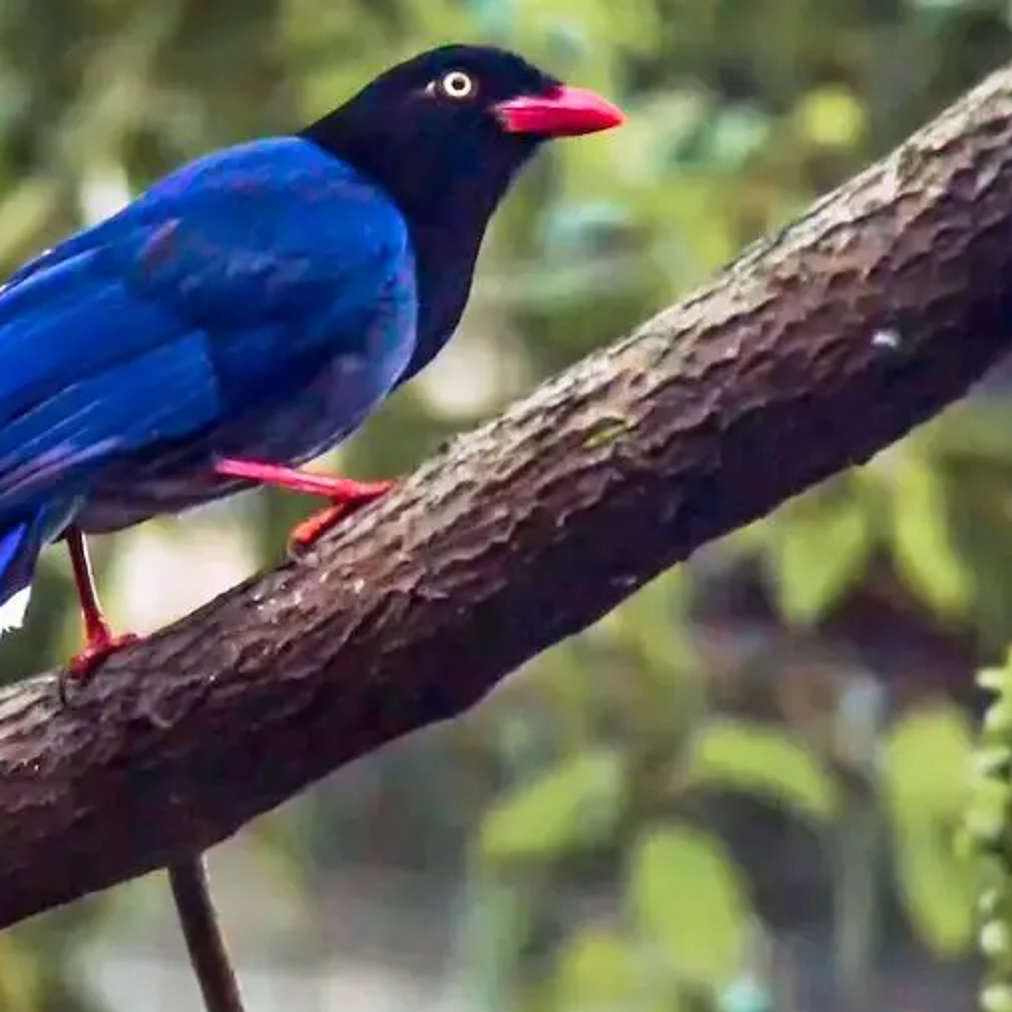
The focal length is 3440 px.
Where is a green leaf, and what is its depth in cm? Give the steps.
Pixel: (761, 767)
Opposite edges: (693, 741), (837, 795)
Apparent size = sqrt((837 - 693)**2 + (795 - 741)**2) = 154 px
True size ~ 6.5 cm
Depth = focal length * true size / apparent size = 3440 * 6.5 / 154 = 145.2 cm
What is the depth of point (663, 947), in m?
1.475
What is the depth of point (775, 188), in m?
1.463
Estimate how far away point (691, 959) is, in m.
1.450
